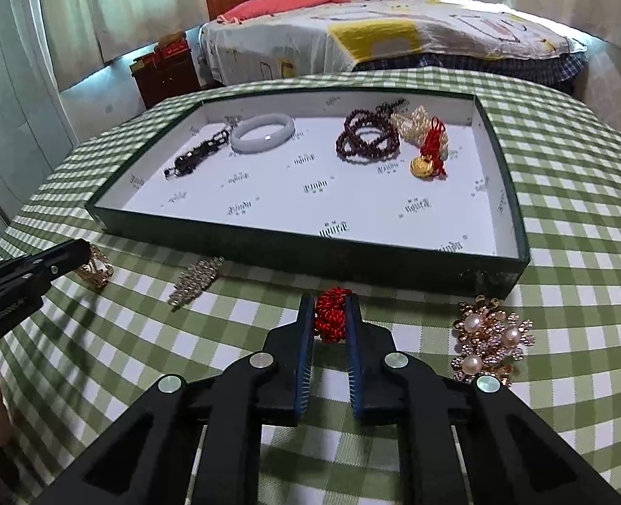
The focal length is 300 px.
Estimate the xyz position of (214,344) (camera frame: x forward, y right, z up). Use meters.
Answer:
(0.150, -0.052, -0.050)

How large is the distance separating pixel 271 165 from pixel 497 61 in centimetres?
84.0

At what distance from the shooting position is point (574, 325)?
11.2 cm

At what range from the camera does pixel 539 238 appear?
0.153 meters

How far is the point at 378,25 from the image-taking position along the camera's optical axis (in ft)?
1.550

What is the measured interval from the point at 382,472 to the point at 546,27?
1.767 meters

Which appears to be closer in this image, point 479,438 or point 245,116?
point 479,438

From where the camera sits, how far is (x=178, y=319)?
0.164m

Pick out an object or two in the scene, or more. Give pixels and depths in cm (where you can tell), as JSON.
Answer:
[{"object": "gold pearl brooch", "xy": [491, 338], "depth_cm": 11.1}, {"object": "red knotted cord ornament", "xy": [331, 315]}, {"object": "silver rhinestone clip", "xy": [195, 281], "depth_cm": 17.4}]

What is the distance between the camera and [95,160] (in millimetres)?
389

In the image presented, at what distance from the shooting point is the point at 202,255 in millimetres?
195

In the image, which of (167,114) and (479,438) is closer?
(479,438)

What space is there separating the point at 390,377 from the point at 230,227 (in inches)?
4.42

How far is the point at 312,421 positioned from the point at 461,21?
1065 mm

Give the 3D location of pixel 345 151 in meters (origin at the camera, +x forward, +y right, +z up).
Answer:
(0.235, 0.028, 0.083)

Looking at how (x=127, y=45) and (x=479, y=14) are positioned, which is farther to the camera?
(x=127, y=45)

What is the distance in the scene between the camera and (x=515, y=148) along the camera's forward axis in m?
0.221

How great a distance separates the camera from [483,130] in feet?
0.672
